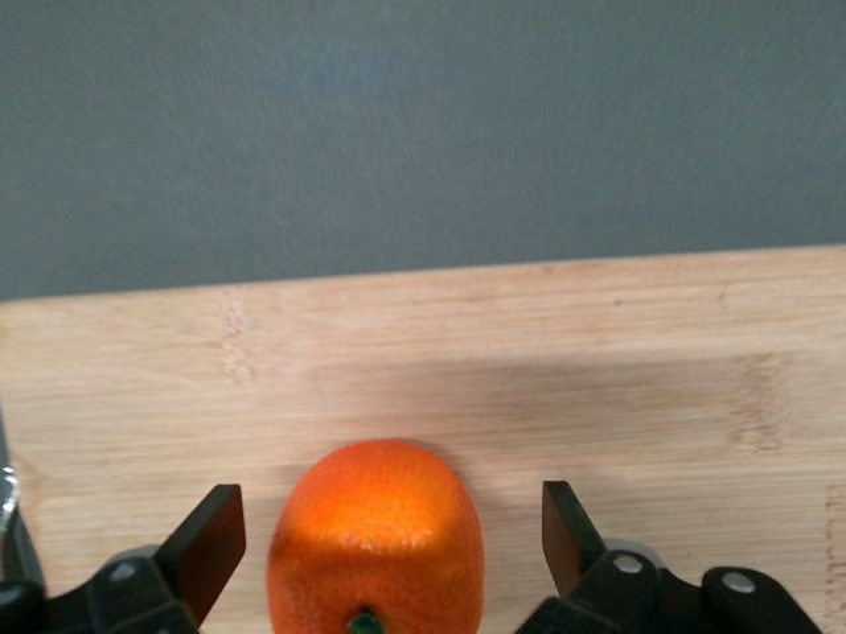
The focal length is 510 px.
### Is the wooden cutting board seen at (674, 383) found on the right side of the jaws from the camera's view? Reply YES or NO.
YES

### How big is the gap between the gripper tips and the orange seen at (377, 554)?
1.2 inches

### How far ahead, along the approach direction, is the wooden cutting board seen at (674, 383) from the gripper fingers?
0.7 inches

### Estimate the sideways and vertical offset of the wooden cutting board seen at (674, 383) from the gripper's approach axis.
right 3.8 inches and up 1.6 inches

